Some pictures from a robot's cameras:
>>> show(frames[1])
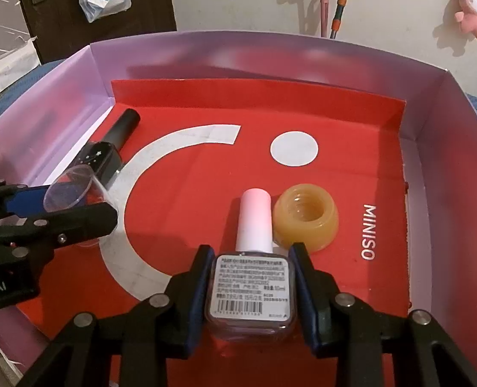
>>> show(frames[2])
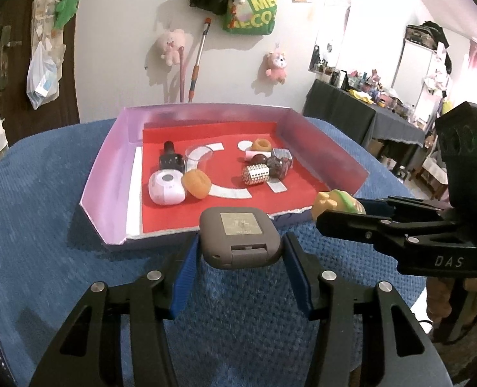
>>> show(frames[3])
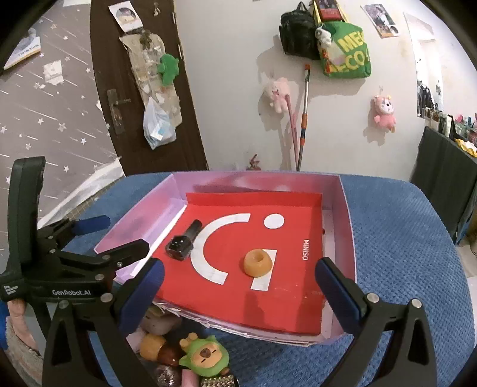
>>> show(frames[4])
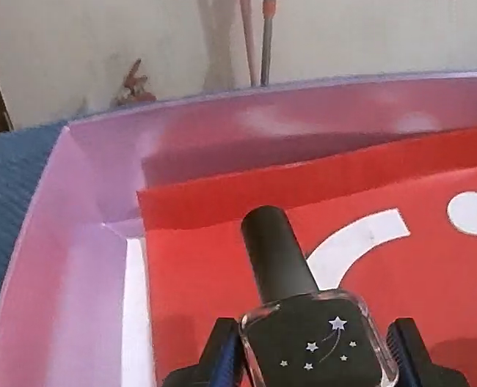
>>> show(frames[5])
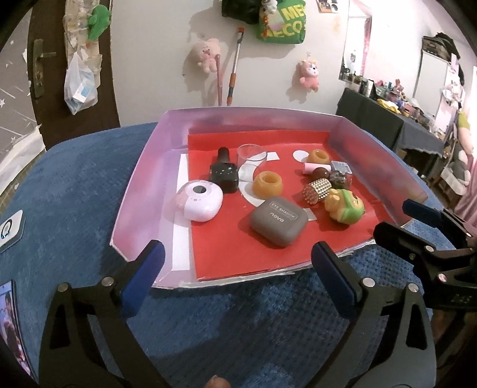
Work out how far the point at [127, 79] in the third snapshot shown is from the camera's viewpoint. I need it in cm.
68.1 centimeters.
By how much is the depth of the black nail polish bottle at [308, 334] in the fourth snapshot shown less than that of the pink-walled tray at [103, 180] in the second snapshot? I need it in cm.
7.6 centimeters.
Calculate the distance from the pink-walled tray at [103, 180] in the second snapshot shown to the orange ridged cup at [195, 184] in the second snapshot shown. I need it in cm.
10.4 centimeters.
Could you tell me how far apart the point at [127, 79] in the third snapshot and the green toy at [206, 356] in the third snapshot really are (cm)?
116.2 centimeters.
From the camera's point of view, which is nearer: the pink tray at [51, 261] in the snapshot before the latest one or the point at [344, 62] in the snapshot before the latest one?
The pink tray at [51, 261] in the snapshot before the latest one.
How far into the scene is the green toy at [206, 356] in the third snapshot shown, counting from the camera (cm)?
11.8 centimeters.
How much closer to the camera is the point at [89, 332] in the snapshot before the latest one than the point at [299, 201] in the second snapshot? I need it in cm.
5.9 centimeters.
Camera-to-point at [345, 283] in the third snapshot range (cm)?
7.4 centimeters.
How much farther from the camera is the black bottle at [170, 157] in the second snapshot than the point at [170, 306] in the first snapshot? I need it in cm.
18.2 centimeters.
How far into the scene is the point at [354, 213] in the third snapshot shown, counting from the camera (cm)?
27.0 centimeters.
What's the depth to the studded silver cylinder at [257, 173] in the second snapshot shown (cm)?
26.0 centimeters.
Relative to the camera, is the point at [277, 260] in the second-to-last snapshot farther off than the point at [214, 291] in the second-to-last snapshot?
No.
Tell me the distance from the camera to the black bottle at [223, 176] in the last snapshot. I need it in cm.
20.7 centimeters.
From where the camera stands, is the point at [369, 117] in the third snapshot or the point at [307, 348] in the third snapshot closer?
The point at [307, 348] in the third snapshot.
